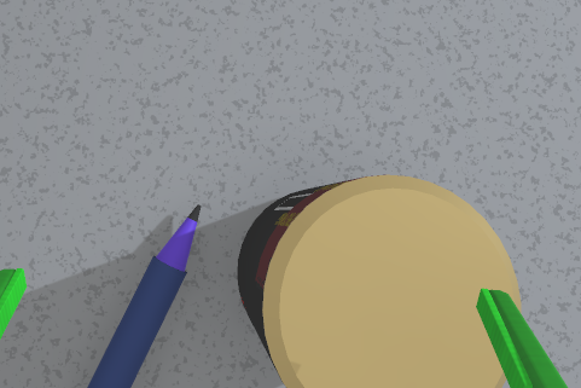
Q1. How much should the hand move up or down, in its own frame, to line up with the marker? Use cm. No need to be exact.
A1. Roughly 9 centimetres down.

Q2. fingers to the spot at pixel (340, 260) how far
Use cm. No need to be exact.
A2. Something like 3 centimetres.

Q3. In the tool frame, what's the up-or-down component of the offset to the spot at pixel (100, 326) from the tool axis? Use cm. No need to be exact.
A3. Around 10 centimetres down, I think.

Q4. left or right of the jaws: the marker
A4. Hmm, left.

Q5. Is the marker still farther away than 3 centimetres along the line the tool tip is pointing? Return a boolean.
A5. True

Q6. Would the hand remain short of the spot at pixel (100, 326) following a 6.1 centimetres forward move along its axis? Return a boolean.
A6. True

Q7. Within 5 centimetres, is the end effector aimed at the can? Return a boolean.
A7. True

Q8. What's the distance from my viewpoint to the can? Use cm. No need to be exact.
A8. Approximately 16 centimetres.

